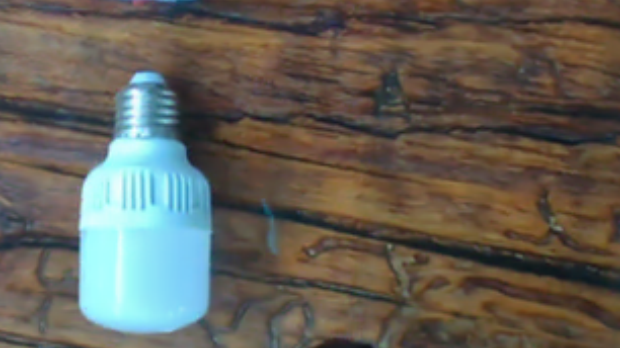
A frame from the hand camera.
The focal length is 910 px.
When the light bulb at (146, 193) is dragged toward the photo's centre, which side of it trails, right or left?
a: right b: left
b: left
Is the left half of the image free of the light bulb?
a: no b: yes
a: no
